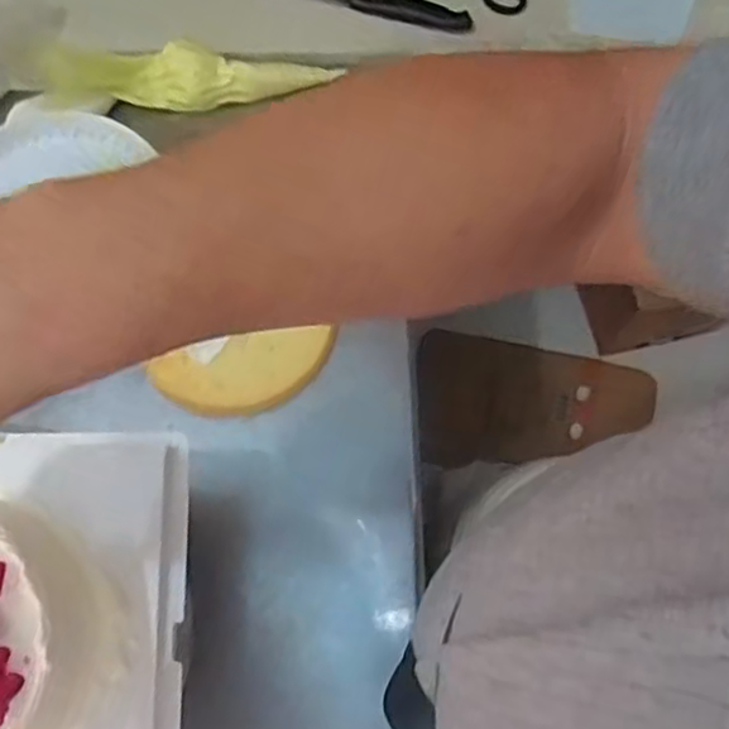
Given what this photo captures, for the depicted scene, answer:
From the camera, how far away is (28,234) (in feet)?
0.686

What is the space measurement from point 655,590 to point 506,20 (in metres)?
0.697

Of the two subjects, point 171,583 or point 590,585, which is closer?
point 590,585

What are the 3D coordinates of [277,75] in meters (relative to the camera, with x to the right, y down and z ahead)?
(-0.084, -0.274, 0.774)

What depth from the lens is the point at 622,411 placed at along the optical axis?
4.892ft

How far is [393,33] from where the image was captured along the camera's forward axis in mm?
803

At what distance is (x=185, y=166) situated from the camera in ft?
0.776

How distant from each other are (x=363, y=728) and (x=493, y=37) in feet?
2.223

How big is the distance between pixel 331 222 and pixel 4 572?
0.344 meters

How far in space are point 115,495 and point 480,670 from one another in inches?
17.47

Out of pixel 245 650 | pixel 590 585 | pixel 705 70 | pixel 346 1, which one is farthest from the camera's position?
pixel 346 1

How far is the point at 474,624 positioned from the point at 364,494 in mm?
301

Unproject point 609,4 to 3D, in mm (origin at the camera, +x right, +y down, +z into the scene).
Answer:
(251, -364, 830)

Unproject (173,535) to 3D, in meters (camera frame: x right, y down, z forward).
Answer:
(-0.135, 0.122, 0.536)

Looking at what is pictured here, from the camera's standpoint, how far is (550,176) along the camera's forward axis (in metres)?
0.259

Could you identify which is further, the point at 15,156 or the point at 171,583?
the point at 15,156

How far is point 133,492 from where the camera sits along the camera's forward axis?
27.53 inches

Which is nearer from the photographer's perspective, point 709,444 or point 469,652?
point 709,444

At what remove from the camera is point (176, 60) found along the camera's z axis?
0.766 m

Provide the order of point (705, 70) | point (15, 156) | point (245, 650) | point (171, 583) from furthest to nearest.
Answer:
point (15, 156) → point (245, 650) → point (171, 583) → point (705, 70)

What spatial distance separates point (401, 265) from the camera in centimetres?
25.7

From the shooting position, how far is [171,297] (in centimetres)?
22.6

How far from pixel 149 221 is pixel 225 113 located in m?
0.613
